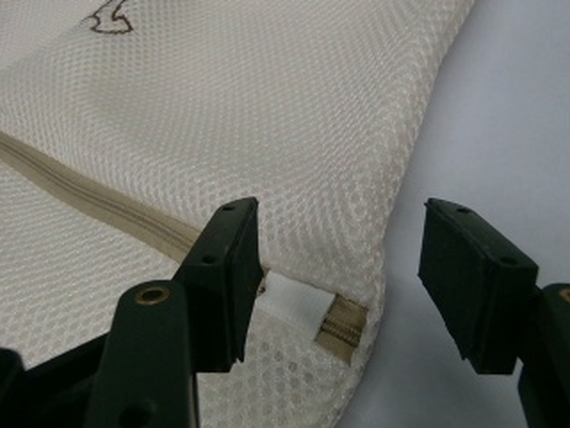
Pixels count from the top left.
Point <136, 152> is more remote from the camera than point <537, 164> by 0.042 m.
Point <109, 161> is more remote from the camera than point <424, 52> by 0.033 m.
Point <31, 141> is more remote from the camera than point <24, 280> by 0.043 m.
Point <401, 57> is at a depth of 0.145 m.
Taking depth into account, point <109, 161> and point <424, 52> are 0.137 m apart.
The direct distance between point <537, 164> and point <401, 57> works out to 0.063 m.
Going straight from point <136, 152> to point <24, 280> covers 0.066 m.
